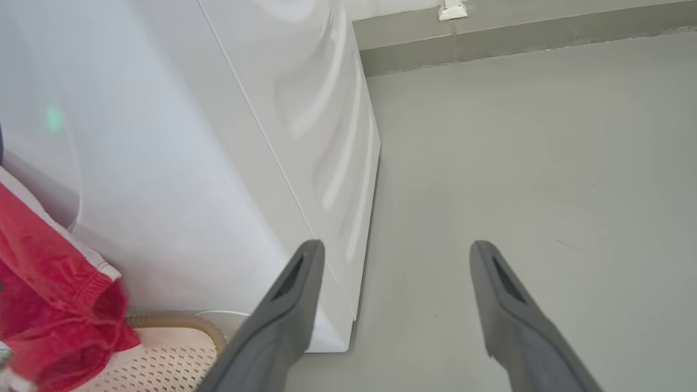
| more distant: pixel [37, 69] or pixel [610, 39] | pixel [610, 39] |
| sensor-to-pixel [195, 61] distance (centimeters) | 21.3 |
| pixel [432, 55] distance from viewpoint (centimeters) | 89.1 |
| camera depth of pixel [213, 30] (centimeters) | 22.9 |
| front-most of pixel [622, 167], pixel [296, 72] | pixel [296, 72] |
